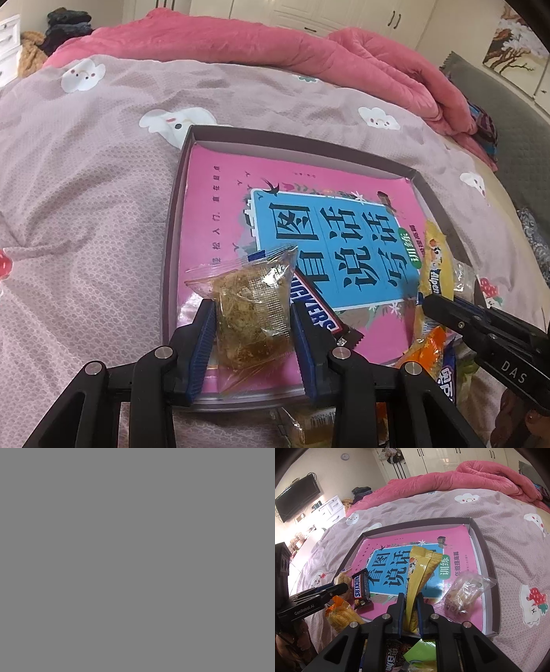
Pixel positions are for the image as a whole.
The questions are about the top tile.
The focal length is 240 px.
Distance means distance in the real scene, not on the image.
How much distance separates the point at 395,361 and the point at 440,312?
5.1 cm

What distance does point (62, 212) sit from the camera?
14.3 centimetres

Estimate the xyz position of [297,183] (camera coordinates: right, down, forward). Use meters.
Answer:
(0.023, -0.040, 0.241)

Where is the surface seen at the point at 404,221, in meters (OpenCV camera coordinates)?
(0.156, -0.006, 0.261)

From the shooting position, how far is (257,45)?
0.496 metres

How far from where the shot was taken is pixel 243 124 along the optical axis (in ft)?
0.943

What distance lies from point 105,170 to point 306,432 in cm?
24.2

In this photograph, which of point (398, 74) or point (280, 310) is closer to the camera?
point (280, 310)

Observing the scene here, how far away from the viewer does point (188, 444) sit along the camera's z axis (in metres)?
0.082

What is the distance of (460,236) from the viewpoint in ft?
0.924

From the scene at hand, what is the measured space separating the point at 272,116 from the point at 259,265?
260 millimetres

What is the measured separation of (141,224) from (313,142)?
19.2cm

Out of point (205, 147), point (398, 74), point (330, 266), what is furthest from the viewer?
point (398, 74)

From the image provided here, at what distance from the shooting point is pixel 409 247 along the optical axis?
23.5 cm

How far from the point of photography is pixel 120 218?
0.509ft

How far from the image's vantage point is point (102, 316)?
4.30 inches

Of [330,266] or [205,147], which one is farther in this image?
[205,147]

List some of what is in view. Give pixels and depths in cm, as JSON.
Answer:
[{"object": "mauve bedspread", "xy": [65, 171], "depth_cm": 15.8}, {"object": "shallow box", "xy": [176, 195], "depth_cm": 16.1}, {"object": "pink quilt", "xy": [260, 41], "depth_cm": 49.7}]
